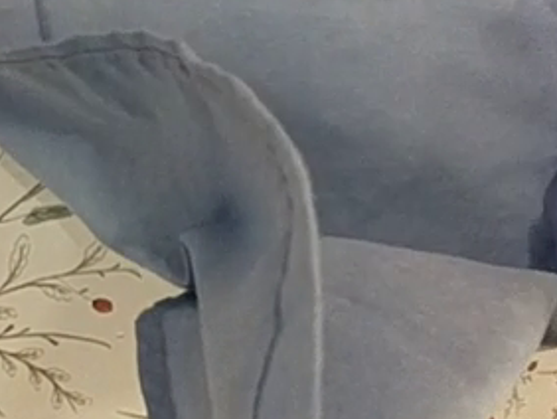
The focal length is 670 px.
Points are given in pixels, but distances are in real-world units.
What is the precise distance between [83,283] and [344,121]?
0.435 feet

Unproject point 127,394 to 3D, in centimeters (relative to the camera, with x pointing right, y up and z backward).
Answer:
(-5.9, -7.4, -25.6)

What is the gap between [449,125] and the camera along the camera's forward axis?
1.062ft

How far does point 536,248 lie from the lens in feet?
1.138

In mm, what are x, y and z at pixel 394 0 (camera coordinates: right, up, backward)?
(56, 98, -307)

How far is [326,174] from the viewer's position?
294 millimetres

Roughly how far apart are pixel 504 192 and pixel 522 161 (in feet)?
0.071

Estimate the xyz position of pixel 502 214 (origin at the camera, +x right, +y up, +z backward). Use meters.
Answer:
(0.118, -0.003, -0.343)

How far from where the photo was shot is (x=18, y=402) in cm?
23.6

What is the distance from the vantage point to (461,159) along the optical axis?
1.078ft

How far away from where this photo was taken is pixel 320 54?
0.291 metres

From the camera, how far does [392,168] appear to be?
1.016ft

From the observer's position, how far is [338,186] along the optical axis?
29.8 cm

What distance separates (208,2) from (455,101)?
13.5cm

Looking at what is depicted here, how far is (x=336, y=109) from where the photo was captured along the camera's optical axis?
0.966 feet

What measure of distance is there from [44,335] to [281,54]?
0.150 meters
